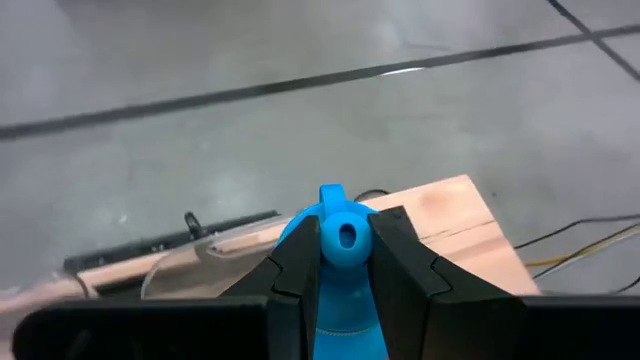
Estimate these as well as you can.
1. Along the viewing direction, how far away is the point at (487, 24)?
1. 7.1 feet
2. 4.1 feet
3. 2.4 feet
1
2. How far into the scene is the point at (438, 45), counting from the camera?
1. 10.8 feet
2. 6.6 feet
2
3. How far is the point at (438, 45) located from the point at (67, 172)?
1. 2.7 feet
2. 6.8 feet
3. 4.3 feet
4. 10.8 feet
2
